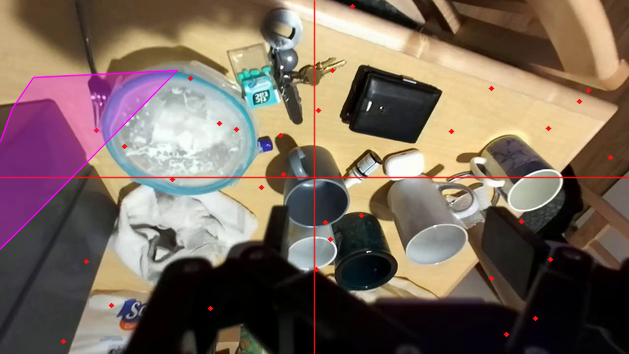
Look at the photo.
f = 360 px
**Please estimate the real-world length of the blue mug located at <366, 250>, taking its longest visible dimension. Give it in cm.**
13.2

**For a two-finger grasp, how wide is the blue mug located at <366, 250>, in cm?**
8.3

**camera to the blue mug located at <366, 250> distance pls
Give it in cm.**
56.2

